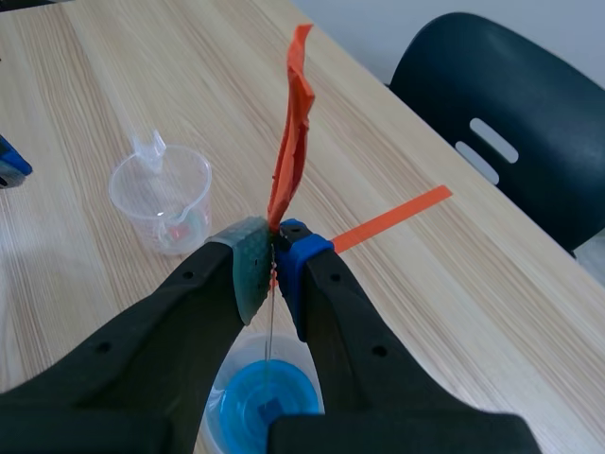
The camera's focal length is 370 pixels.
depth margin the spot at (374, 21) over the spot at (331, 262):
803 mm
more distant: the spot at (418, 18) or the spot at (326, 320):
the spot at (418, 18)
camera depth of the spot at (416, 171):
499 mm
